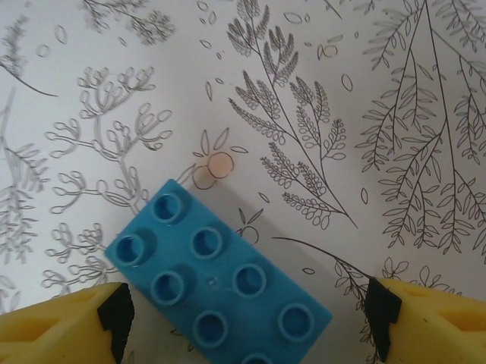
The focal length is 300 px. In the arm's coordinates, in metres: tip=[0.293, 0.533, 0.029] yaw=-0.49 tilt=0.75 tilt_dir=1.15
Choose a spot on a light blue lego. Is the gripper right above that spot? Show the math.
Light blue lego: at (216, 291)
Spot straight below the gripper: (248, 294)
Offset right in the image ≈ -0.009 m
Offset up in the image ≈ 0.001 m
Image right, in the arm's axes = (cos(yaw), sin(yaw)) = (cos(-0.49), sin(-0.49)) = (0.882, -0.471)
Image up, in the arm's axes = (-sin(yaw), cos(yaw)) = (0.471, 0.882)
Move = offset right × image right + offset up × image up = -0.009 × (0.882, -0.471) + 0.001 × (0.471, 0.882) = (-0.007, 0.005) m
Goal = tip + move = (0.293, 0.533) + (-0.007, 0.005) = (0.286, 0.538) m
Length of the move = √((-0.007)² + 0.005²) = 0.009 m
Lined up (within 0.02 m)? 0.009 < 0.02, so yes
